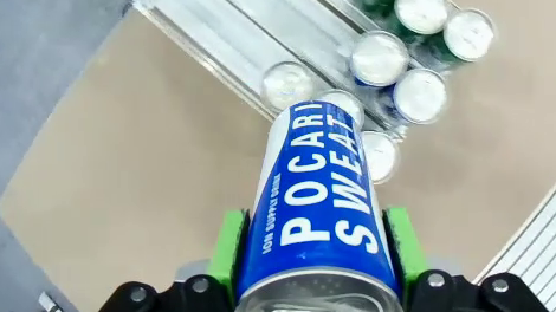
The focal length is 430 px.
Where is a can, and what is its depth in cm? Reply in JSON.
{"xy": [318, 286], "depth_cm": 10.0}
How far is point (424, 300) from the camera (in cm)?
9.3
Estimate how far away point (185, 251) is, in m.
0.527
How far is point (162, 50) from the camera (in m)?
0.537
